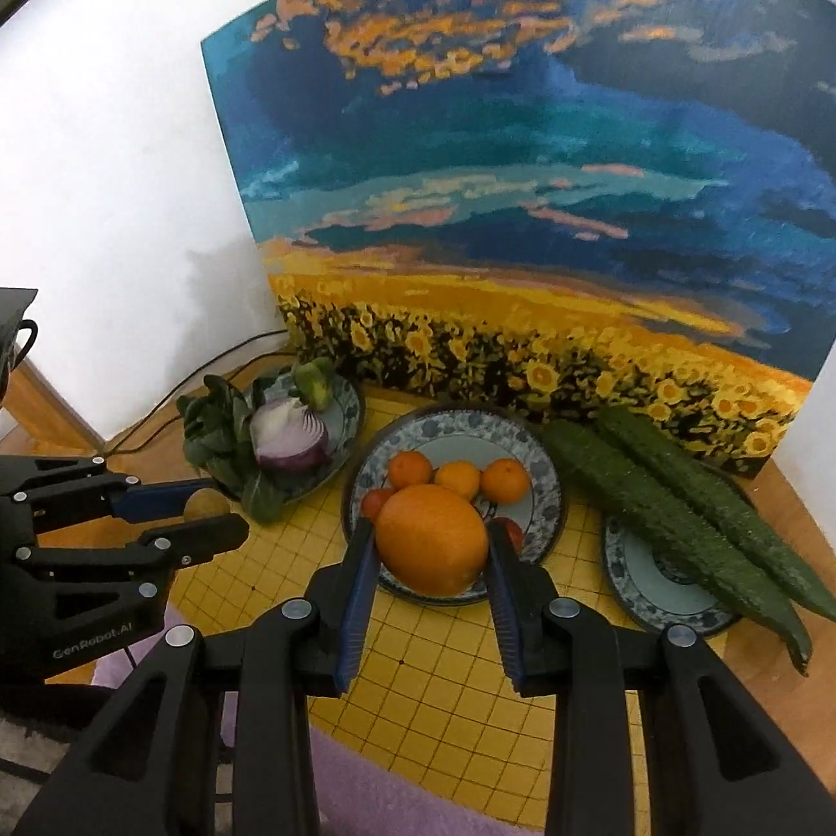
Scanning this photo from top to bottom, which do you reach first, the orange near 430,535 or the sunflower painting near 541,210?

The sunflower painting

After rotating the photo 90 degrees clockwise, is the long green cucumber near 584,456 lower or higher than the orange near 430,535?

Lower

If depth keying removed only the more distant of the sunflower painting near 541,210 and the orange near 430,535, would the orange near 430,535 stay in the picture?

Yes

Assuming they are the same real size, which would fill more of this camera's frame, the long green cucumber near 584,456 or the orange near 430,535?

The orange

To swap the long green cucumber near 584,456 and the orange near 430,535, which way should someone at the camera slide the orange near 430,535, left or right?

Right

